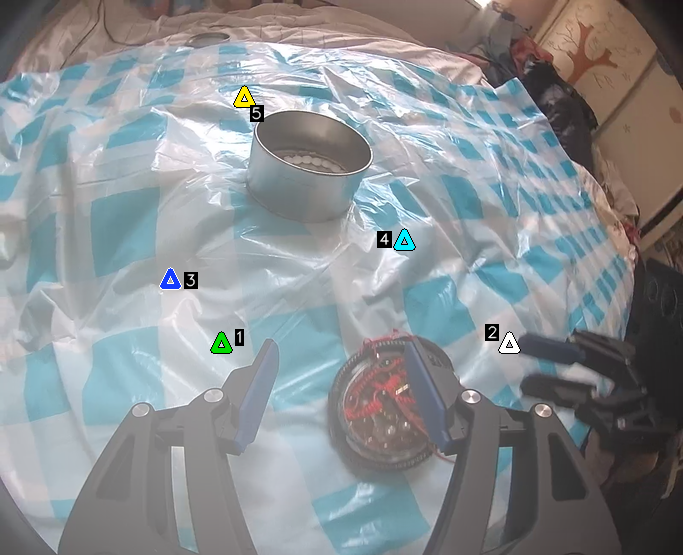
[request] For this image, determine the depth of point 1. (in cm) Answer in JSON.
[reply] {"estimate_cm": 13.6}
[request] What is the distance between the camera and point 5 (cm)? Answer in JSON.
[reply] {"estimate_cm": 24.1}
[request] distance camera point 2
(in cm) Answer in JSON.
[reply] {"estimate_cm": 18.9}
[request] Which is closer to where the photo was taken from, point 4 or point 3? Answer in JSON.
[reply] {"estimate": "point 3"}
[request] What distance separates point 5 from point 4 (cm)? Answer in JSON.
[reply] {"estimate_cm": 24.8}
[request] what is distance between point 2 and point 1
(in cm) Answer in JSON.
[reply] {"estimate_cm": 22.1}
